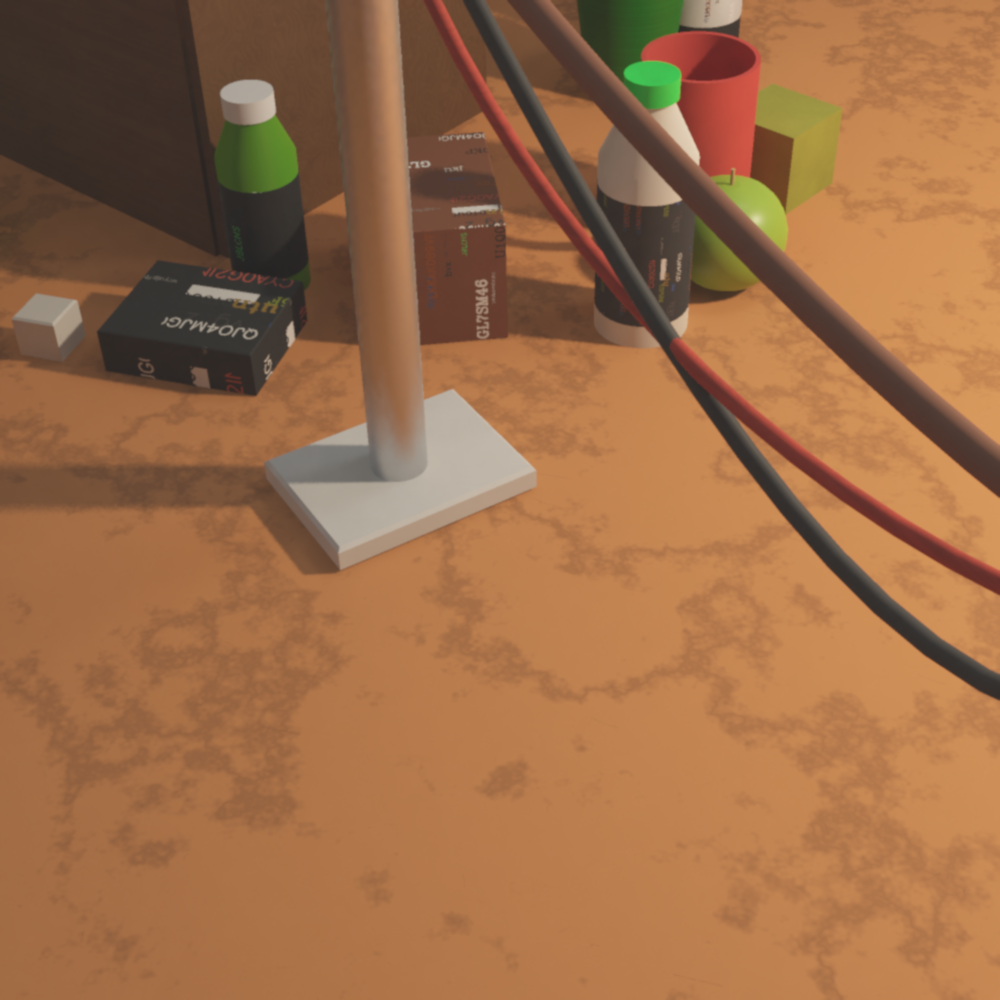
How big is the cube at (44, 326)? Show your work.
Physical size ≈ 4.1 cm
Opposite edges: (12, 321), (84, 333)
Size in the image = √((84 - 12)² + (333 - 321)²) = 73 px
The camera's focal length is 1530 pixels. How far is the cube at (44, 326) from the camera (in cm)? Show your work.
Depth = focal length · physical size / size in the image = 1530 · 4.1 / 73 = 85.9 cm
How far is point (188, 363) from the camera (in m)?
0.864
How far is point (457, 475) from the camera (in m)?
0.786
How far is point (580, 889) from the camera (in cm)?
61.3
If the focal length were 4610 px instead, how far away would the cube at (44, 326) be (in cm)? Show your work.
Depth = focal length · physical size / size in the image = 4610 · 4.1 / 73 = 258.9 cm
